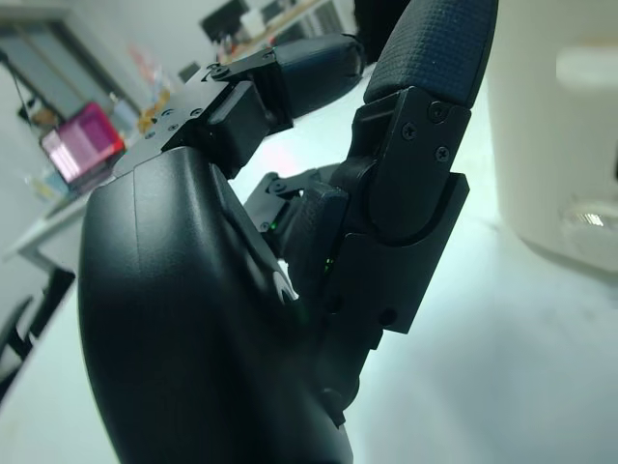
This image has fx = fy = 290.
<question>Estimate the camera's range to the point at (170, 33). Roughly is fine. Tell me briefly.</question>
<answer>It's 9 feet away.</answer>
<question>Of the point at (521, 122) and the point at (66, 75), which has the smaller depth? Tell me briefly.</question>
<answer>The nearer one is the point at (521, 122).</answer>
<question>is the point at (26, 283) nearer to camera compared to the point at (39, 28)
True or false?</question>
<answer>True.</answer>
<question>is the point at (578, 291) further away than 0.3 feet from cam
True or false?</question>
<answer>True.</answer>
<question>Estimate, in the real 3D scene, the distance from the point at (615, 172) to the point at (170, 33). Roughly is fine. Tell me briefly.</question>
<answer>That's roughly 12 feet.</answer>
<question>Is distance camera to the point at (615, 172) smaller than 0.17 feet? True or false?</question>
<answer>False.</answer>
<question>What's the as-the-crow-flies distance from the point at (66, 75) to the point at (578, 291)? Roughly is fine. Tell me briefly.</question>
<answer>Somewhere around 13 feet.</answer>
